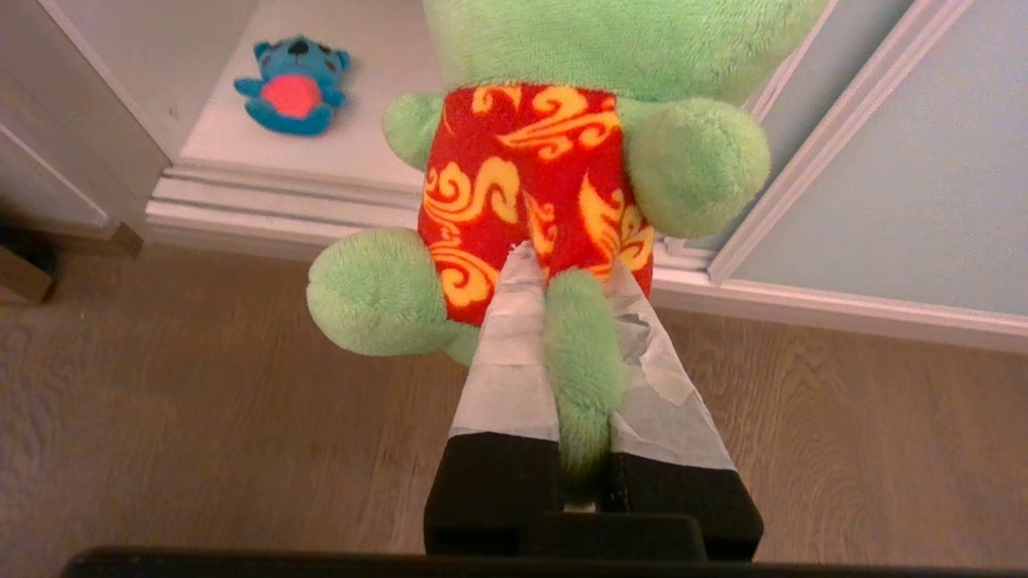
From the viewpoint of someone looking back toward the camera, is the green frog plush at x=587, y=145 right of the blue plush at x=294, y=93?

No.

Reading the image from its left edge, does the blue plush at x=294, y=93 come later than the green frog plush at x=587, y=145?

No.

Moving the blue plush at x=294, y=93 and the green frog plush at x=587, y=145 only sideways so that one eclipses the other as seen from the camera, which does the eclipsing, the blue plush at x=294, y=93 or the green frog plush at x=587, y=145?

The green frog plush.

